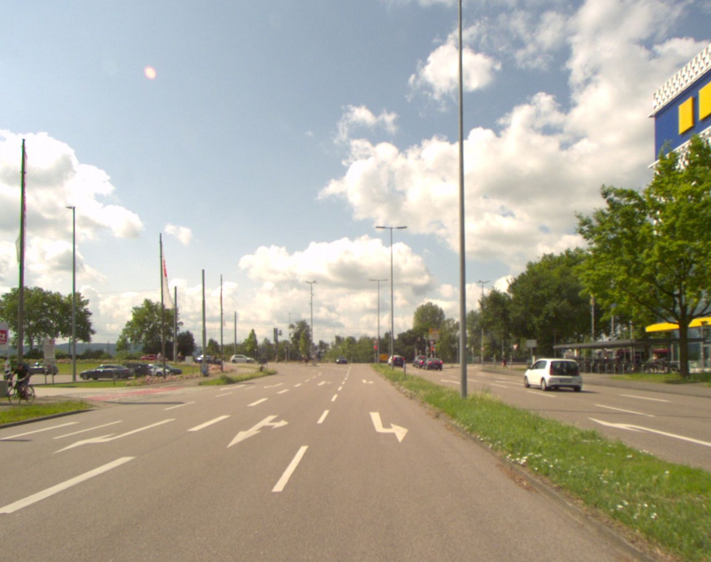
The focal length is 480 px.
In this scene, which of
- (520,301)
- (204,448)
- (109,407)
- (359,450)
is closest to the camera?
(359,450)

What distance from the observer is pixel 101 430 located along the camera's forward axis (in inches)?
481

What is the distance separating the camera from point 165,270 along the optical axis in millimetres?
38089

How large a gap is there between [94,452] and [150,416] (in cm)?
627

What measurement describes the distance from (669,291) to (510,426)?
90.6 ft

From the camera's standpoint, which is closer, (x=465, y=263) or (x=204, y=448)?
(x=204, y=448)

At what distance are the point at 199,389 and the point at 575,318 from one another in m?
42.9

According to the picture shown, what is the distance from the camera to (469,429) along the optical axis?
8625 millimetres

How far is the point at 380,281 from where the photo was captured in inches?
2708

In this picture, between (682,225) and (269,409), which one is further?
(682,225)

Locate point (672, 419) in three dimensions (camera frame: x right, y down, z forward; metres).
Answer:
(8.15, 3.56, 11.91)

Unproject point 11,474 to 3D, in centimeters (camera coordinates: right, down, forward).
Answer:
(-551, 310, 735)

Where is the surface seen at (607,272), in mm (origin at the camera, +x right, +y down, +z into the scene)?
(14598, -342, 28348)

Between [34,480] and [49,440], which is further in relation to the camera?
[49,440]

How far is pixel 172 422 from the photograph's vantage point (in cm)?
1335

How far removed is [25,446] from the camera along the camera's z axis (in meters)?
10.2

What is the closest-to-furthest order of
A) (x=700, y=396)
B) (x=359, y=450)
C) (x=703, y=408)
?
(x=359, y=450), (x=703, y=408), (x=700, y=396)

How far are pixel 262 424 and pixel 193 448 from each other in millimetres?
3322

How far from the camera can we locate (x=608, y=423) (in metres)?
10.9

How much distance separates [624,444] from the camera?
813 centimetres

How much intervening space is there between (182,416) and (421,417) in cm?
767

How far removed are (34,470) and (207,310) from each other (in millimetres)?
38163

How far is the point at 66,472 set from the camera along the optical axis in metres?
7.42
